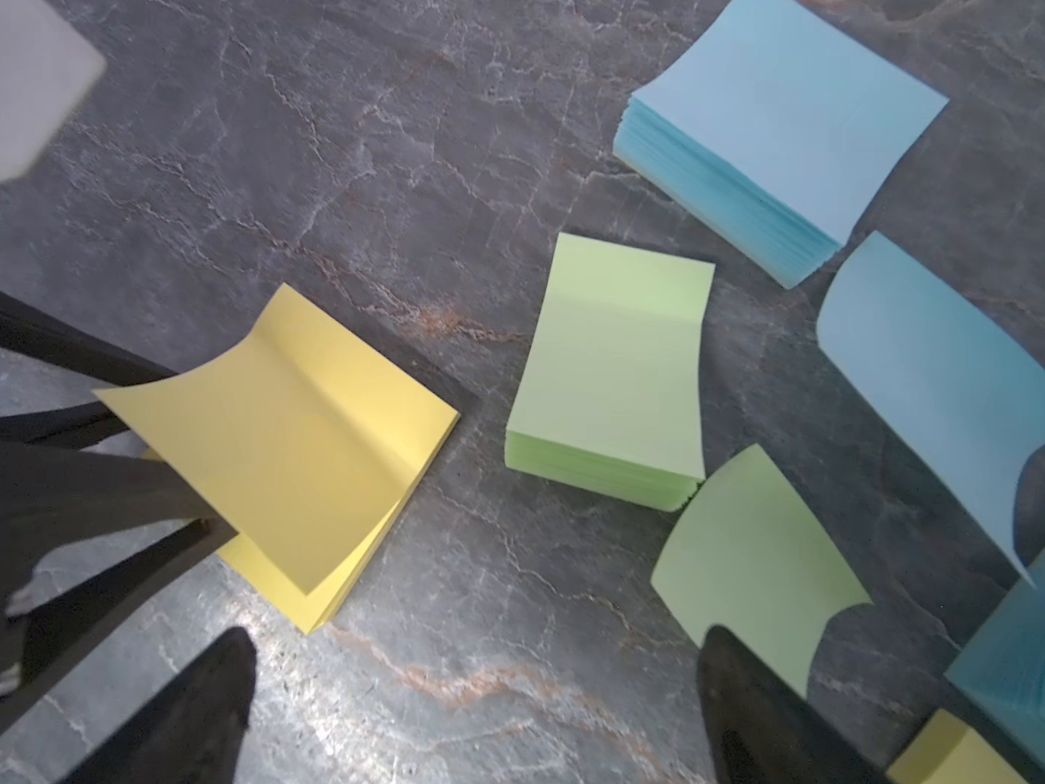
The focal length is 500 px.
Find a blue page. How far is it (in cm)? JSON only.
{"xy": [968, 399], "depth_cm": 15.5}
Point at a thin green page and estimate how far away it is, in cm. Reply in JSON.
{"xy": [753, 571], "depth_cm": 15.6}
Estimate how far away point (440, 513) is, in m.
0.170
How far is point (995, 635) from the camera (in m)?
0.144
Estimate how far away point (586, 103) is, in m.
0.189
